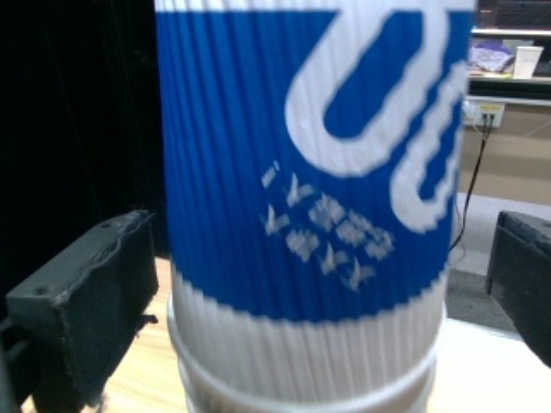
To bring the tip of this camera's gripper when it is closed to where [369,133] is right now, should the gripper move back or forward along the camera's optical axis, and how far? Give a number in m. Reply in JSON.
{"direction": "back", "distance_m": 0.061}

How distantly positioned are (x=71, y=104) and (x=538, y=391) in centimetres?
119.6

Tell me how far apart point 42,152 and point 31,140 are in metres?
0.040

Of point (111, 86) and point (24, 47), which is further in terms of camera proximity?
point (111, 86)

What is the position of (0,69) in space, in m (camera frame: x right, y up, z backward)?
(-0.652, 0.326, -0.909)

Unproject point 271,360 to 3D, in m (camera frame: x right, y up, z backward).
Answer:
(-0.001, -0.026, -0.063)

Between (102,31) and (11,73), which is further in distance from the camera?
(102,31)

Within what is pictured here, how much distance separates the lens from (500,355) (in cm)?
36.5

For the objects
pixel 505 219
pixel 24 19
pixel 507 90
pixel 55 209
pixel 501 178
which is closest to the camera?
pixel 505 219

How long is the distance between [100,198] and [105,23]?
51.8 cm

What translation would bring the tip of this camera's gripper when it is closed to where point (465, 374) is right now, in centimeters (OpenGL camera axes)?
(16.8, -15.4, -23.6)

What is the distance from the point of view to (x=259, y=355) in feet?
0.199

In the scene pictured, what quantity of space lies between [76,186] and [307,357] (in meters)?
1.206

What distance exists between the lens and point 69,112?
1071 mm

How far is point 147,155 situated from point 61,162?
275mm

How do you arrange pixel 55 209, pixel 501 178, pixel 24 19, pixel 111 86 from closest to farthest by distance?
pixel 24 19 → pixel 55 209 → pixel 111 86 → pixel 501 178

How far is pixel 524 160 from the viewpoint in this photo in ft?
4.037

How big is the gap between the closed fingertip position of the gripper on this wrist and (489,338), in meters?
0.370

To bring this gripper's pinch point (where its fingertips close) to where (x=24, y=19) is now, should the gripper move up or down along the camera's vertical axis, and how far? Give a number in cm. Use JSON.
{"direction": "up", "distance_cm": 46.7}

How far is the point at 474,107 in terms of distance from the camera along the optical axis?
122.3 cm

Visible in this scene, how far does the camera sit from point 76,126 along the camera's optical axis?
1096mm

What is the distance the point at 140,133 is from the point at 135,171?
0.142 m

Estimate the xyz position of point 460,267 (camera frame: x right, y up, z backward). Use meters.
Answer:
(0.754, -0.249, -1.491)

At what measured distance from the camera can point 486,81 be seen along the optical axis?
870mm

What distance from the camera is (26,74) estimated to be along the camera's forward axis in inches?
37.84

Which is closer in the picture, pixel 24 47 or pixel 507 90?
pixel 507 90

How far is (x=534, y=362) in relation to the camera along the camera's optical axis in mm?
355
